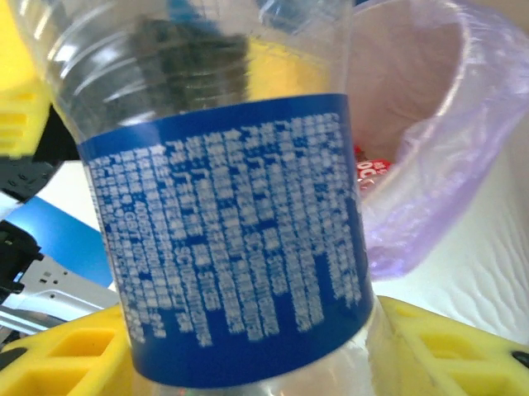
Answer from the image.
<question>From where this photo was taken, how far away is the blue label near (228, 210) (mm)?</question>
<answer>56</answer>
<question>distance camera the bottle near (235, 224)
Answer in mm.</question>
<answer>56</answer>
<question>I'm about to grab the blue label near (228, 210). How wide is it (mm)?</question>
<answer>51</answer>
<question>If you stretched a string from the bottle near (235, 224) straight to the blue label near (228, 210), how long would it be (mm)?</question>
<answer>3</answer>
